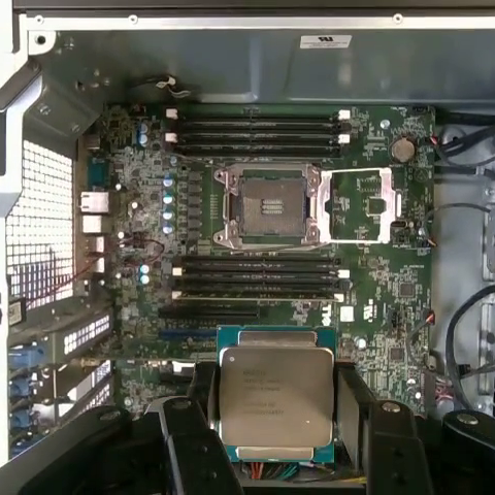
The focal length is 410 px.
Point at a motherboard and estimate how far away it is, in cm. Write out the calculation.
Pixel: (265, 213)
Edges: (106, 258), (430, 258)
Span in the image = 430 - 106 = 324 px
Actual span ~ 28.9 cm
Distance = focal length * actual span / span in the image = 410 * 28.9 / 324 = 36.6 cm
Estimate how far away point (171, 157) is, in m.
0.359
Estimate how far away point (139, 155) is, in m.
0.365
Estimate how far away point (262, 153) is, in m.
0.359
